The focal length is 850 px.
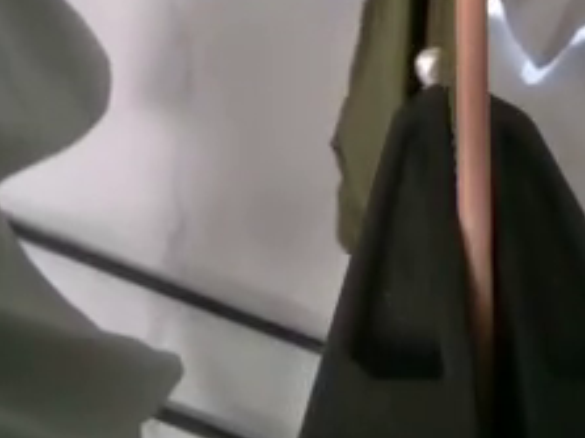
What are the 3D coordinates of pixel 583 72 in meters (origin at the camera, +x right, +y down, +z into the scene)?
(0.437, -0.220, 1.218)

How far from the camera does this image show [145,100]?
1232 millimetres

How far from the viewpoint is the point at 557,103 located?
3.963 feet

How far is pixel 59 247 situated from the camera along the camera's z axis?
1161mm

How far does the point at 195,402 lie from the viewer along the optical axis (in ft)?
3.60

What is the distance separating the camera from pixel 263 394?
1098 millimetres

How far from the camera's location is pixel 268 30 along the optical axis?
1267 mm

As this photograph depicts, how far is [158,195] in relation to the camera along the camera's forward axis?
1186 millimetres

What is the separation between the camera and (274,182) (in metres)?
1.19

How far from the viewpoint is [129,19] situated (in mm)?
1275
